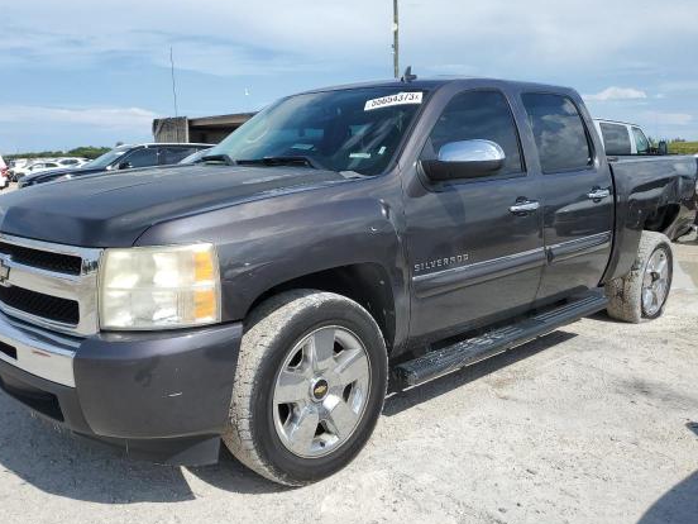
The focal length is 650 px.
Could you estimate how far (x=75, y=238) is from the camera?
7.62ft

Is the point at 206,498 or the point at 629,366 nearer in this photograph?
the point at 206,498

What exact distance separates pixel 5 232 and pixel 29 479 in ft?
3.50

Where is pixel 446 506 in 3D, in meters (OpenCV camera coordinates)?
(0.39, 0.97, 2.59)

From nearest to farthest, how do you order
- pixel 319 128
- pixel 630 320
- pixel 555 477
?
pixel 555 477 < pixel 319 128 < pixel 630 320

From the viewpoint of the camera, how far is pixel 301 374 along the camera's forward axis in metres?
2.66

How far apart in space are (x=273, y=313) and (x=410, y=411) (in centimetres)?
131

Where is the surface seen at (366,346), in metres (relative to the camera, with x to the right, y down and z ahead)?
(0.07, 0.37, 2.83)

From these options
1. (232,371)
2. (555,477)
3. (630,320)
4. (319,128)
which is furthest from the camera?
(630,320)

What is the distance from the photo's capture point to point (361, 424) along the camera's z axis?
2.88 m

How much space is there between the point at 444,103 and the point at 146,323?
199cm

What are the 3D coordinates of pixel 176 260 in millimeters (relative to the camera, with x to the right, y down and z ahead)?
(-605, -7, 2250)

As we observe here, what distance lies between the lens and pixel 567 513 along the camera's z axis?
2.56 meters

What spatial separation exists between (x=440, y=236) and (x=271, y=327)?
3.53 ft

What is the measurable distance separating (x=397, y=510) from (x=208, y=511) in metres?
0.75

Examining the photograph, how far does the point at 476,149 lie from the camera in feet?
10.1

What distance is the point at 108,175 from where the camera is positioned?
328 cm

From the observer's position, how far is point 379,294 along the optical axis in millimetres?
2984

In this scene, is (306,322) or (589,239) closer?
(306,322)

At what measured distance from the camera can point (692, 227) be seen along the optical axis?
6431mm

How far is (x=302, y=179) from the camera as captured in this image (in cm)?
293

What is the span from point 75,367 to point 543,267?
107 inches

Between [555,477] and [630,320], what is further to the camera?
[630,320]
